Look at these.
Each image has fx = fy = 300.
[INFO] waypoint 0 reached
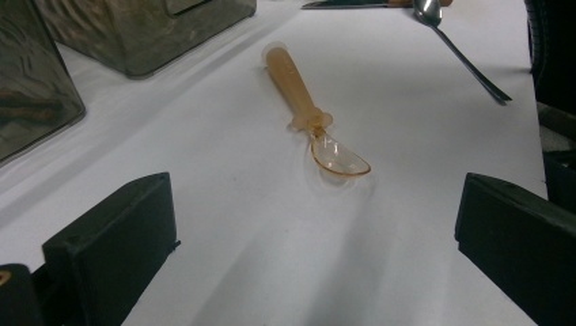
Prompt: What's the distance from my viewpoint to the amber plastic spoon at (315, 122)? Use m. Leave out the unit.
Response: 0.186

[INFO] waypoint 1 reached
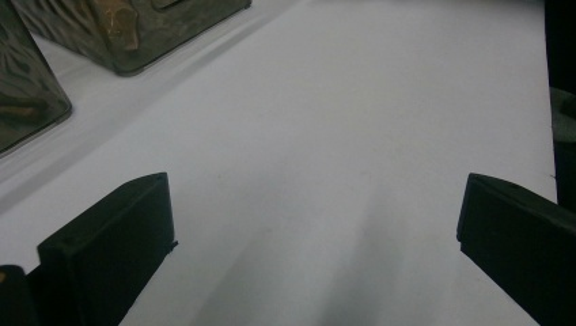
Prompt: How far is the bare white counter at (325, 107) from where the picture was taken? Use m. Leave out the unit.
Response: 0.196

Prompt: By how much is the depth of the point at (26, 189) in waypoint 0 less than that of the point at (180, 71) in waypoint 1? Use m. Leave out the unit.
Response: 0.068

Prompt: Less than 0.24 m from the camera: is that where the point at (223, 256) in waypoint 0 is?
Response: yes

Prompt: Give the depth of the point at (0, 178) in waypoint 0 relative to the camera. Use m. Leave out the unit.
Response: 0.141

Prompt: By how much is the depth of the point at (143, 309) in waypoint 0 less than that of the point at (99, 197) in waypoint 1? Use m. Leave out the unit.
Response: 0.027

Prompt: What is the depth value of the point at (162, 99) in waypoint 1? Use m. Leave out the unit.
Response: 0.187

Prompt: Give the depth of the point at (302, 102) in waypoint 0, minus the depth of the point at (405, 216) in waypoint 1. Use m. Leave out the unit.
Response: 0.047

